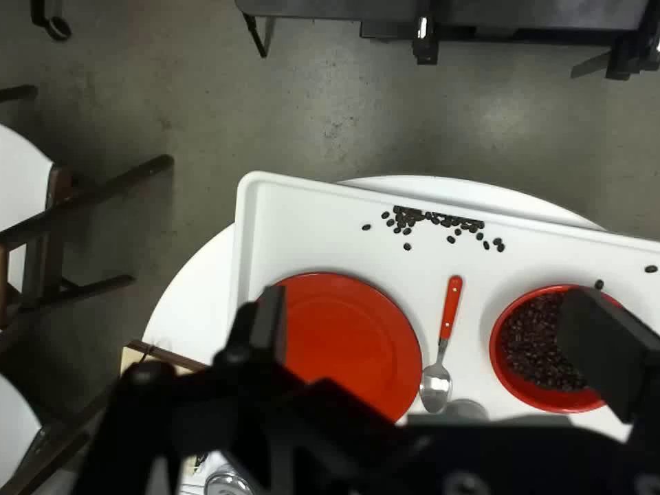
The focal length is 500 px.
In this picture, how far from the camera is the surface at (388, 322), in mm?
689 mm or so.
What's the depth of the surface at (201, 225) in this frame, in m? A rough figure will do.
It's about 1.68 m away.
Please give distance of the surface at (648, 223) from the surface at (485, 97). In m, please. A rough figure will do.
Around 0.54 m.
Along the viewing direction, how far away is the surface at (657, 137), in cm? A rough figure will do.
It's about 127 cm away.
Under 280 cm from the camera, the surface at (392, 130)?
Yes.
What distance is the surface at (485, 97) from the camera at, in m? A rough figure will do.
The depth is 1.35 m.
